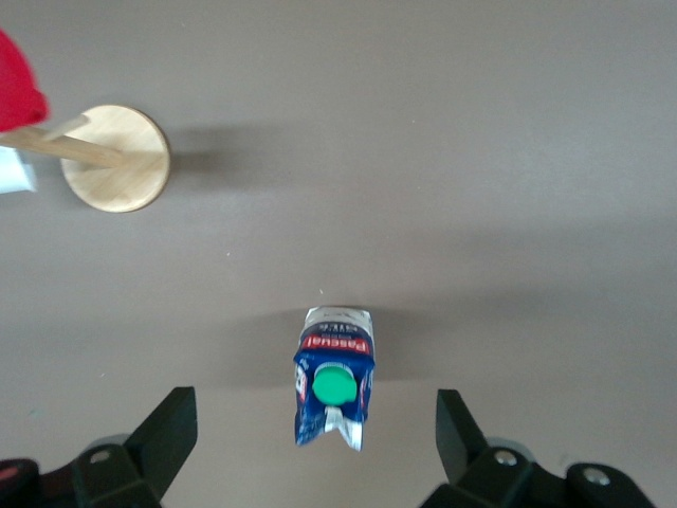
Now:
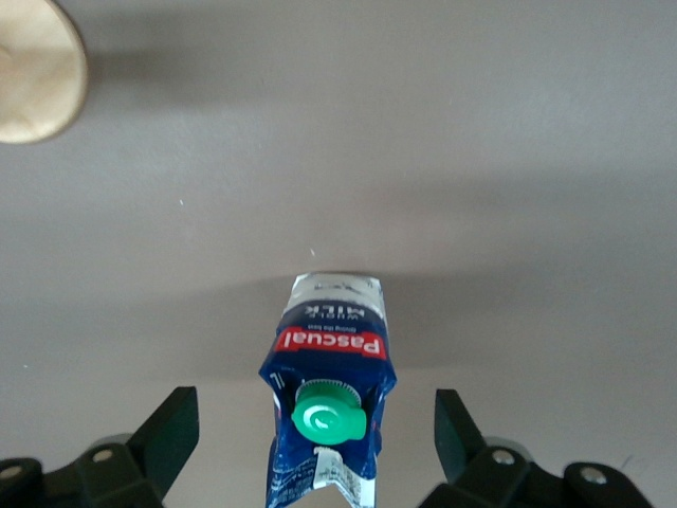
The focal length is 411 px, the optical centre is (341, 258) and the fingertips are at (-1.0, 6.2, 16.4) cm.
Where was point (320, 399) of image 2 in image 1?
[329, 376]
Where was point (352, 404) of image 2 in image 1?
[348, 379]
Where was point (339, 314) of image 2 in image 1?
[340, 329]
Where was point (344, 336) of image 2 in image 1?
[344, 340]
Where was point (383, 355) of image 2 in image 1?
[367, 352]
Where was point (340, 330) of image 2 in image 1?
[341, 337]
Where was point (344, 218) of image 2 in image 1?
[345, 267]
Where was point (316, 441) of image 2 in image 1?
[326, 402]
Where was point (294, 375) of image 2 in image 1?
[314, 362]
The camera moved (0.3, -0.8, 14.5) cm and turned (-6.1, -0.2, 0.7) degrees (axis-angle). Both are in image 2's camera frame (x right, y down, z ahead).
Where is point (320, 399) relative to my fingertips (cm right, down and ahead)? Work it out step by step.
Match in image 1: (329, 376)
Lens distortion: small
With the camera's turn undone = (329, 376) rotated by (6.1, 0.2, -0.7) degrees = (332, 330)
Shift in y = 330 - 399 = -69 px
Pixels from centre = 330 - 258 = 72 px
Depth = (focal length × move down - pixels from centre × move ahead) / shift = (411 × (-0.8) - 72 × 14.5) / (-69) = (-328.8 - 1044) / (-69) = -1372.8 / (-69) = 19.9 cm
Right of the camera = (x - centre x) × depth / focal length = (320 - 341) × 19.9 / 411 = -1.0 cm
Down from the camera = (y - centre y) × depth / focal length = (399 - 258) × 19.9 / 411 = 6.8 cm
Offset = (right, down, depth) - fingertips = (-1.0, 6.8, 19.9) - (-1.0, 6.2, 16.4) = (0.0, 0.6, 3.5) cm
Between the fingers? no
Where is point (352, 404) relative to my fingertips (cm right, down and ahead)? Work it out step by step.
Match in image 1: (348, 379)
Lens distortion: small
With the camera's turn undone = (348, 379) rotated by (6.1, 0.2, -0.7) degrees = (350, 333)
Shift in y = 333 - 404 = -71 px
Pixels from centre = 333 - 258 = 75 px
Depth = (focal length × move down - pixels from centre × move ahead) / shift = (411 × (-0.8) - 75 × 14.5) / (-71) = (-328.8 - 1087.5) / (-71) = -1416.3 / (-71) = 19.9 cm
Right of the camera = (x - centre x) × depth / focal length = (352 - 341) × 19.9 / 411 = 0.5 cm
Down from the camera = (y - centre y) × depth / focal length = (404 - 258) × 19.9 / 411 = 7.1 cm
Offset = (right, down, depth) - fingertips = (0.5, 7.1, 19.9) - (-1.0, 6.2, 16.4) = (1.5, 0.9, 3.5) cm
Between the fingers? no
